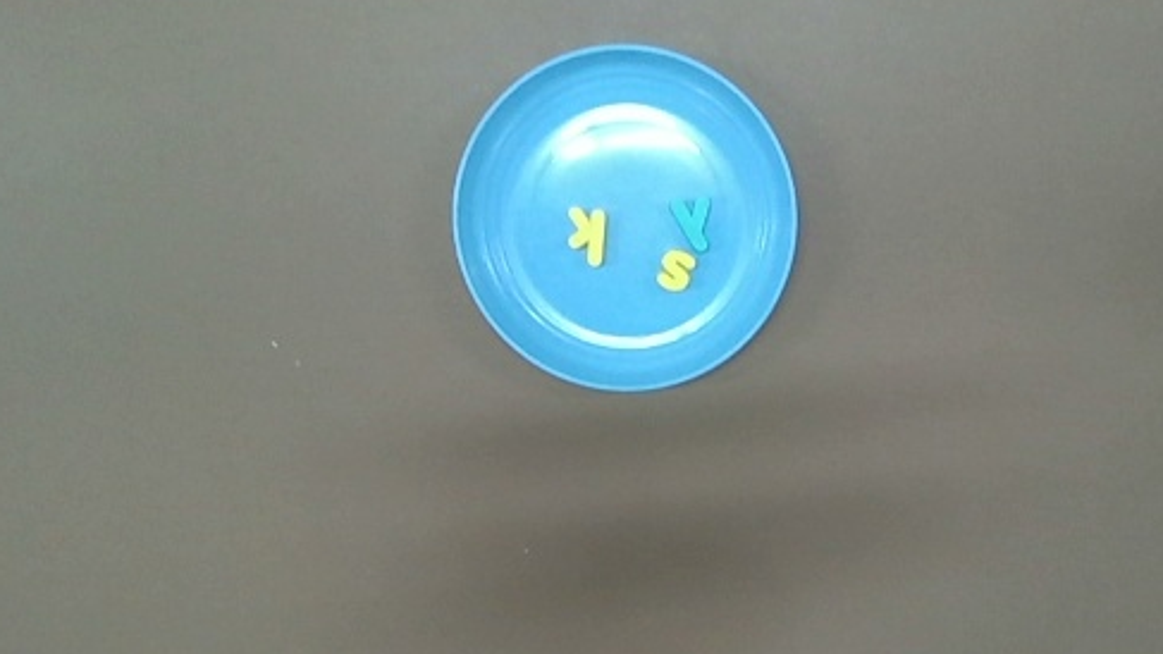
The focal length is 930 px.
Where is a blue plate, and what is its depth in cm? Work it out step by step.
Location: (624, 201)
Endpoints: (625, 46), (625, 390)
Apparent span = 390 - 46 = 344 px
True span: about 19.6 cm
Distance from the camera = focal length * true span / apparent span = 930 * 19.6 / 344 = 53.0 cm
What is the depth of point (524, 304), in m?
0.552
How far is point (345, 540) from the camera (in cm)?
59.0
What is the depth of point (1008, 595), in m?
0.601
